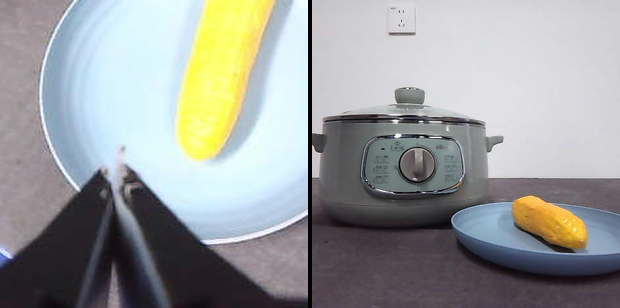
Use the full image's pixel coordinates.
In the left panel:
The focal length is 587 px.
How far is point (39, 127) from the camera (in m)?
0.378
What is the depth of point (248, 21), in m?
0.334
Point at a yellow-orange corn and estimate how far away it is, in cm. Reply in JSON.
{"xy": [226, 53], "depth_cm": 32.5}
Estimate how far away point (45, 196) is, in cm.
35.5
